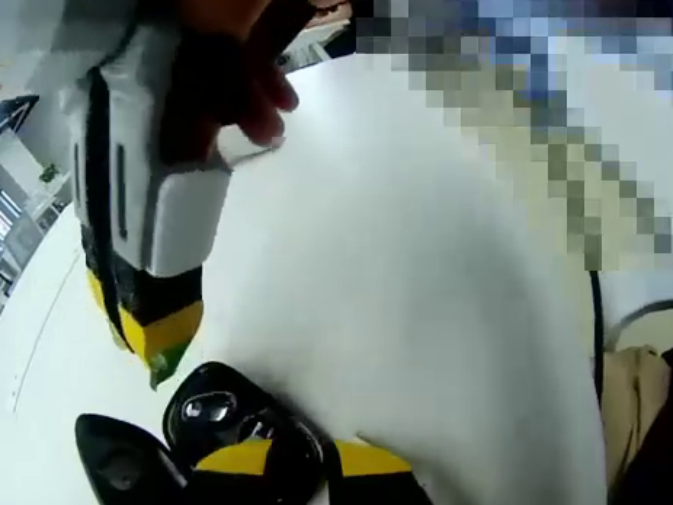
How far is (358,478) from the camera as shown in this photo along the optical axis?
0.234 ft

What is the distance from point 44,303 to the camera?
341 mm

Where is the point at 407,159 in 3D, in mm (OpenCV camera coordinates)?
(60, -78, 244)

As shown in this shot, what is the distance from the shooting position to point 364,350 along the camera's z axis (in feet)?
0.479

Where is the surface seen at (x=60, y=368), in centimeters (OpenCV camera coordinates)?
(-29.8, 11.5, 21.3)

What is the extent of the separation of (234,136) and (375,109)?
0.533 ft

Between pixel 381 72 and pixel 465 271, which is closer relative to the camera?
pixel 465 271

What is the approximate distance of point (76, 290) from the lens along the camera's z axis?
0.307m

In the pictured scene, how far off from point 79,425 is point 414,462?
0.141 meters

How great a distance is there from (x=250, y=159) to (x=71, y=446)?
35.4 centimetres

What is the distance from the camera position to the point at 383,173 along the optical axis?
0.785 ft

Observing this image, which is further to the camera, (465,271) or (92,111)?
(465,271)

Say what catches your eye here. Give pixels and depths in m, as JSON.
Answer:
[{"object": "white worktop", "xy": [441, 306], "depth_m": 0.149}]

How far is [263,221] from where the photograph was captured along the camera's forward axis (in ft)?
0.801

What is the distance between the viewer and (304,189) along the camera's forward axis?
25.7 cm

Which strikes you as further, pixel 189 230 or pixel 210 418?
pixel 210 418

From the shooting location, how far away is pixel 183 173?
2.55 inches
